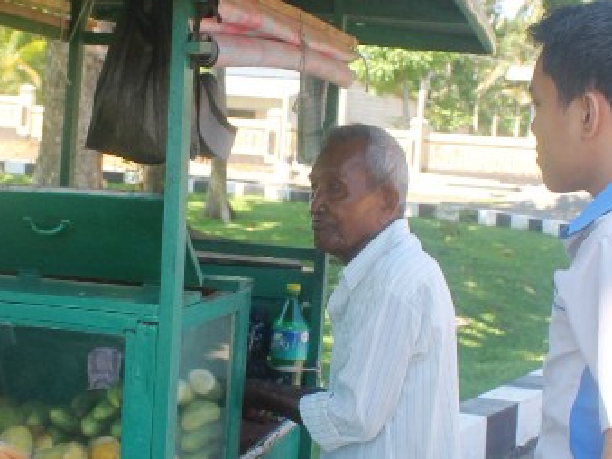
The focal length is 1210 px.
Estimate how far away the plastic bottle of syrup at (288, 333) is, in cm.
332.8
